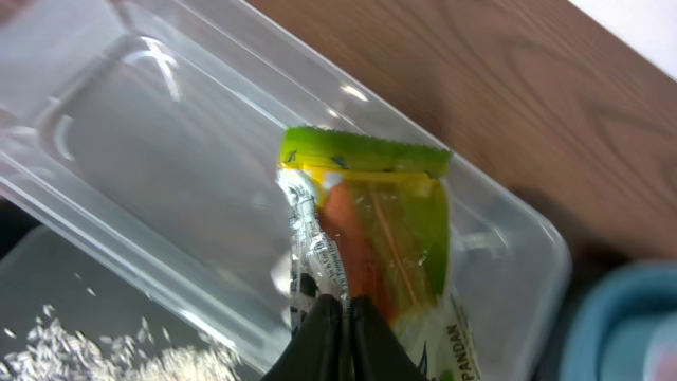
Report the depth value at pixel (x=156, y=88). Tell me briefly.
Roughly 10.0 in.
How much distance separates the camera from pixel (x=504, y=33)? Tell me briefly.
13.4 in.
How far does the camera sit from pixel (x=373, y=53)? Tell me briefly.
Approximately 12.1 in.
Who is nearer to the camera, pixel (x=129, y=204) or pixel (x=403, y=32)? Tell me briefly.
Pixel (x=129, y=204) sits closer.
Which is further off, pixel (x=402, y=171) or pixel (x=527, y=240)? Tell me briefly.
I'd go with pixel (x=527, y=240).
